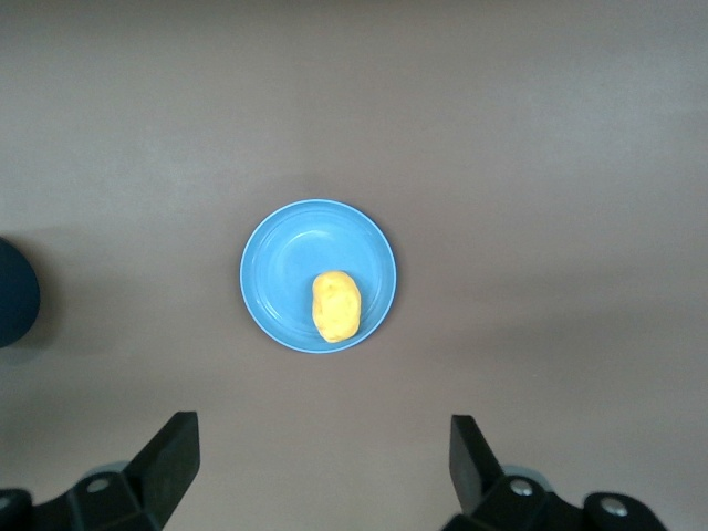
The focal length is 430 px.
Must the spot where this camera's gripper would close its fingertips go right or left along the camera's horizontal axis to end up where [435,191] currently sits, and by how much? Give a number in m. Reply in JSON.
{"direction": "right", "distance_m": 0.112}

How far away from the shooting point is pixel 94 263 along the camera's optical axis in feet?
1.878

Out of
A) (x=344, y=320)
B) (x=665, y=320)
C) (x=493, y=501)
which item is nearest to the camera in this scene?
(x=493, y=501)

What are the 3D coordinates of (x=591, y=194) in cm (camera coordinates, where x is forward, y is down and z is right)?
(55.1, -9.5, 30.4)

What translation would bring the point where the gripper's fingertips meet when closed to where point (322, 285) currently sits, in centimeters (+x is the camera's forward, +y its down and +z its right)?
(37.1, -3.6, -3.2)

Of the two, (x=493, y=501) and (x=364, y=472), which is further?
(x=364, y=472)

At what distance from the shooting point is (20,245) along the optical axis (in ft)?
1.871

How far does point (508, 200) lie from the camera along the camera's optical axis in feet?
1.818

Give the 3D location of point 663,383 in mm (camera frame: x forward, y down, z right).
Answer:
(581, 159, 420)

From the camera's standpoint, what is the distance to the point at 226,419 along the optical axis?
597 mm

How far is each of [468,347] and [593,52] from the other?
0.408 meters

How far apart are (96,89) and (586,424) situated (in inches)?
31.21

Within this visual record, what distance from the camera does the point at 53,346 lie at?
587 mm

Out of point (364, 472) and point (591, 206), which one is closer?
point (591, 206)

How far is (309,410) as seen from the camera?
59.4cm

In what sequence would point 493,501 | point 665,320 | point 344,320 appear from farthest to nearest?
point 665,320, point 344,320, point 493,501

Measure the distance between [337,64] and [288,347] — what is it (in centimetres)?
37.4

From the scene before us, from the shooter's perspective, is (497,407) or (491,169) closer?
(491,169)

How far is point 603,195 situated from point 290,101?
0.421m

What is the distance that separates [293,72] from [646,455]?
706 mm

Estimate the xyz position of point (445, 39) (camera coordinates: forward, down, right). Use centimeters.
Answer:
(53.0, -28.5, 11.0)

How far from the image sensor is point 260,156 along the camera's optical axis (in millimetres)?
552

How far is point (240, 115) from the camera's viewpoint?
54.6 centimetres

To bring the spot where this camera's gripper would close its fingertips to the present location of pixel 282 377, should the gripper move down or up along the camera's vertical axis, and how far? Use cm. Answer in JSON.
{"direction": "down", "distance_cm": 9.2}

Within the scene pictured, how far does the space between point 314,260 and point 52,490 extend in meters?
0.511

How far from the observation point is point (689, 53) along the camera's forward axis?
52.9cm

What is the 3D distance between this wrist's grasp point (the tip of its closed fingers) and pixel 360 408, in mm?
450
